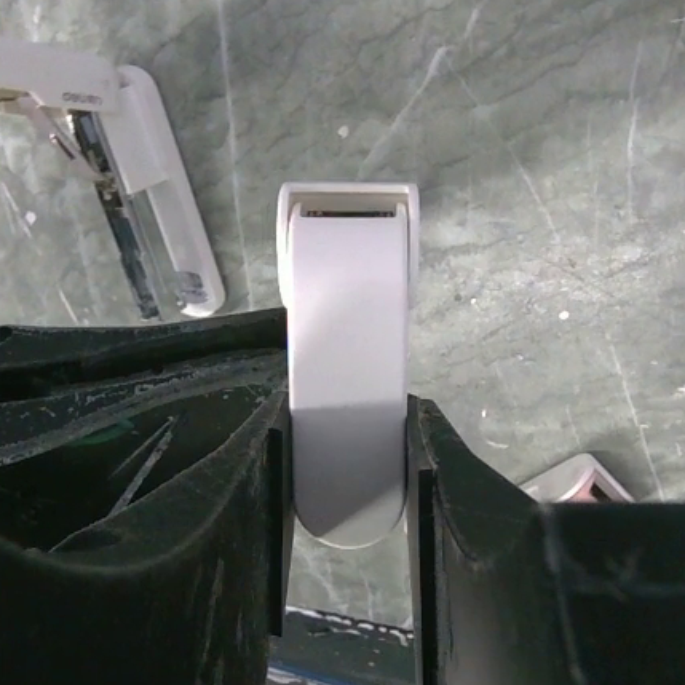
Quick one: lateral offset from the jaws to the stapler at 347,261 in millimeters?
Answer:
Estimate: 1 millimeter left.
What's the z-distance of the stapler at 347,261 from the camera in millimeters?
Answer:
Depth: 127 millimeters.
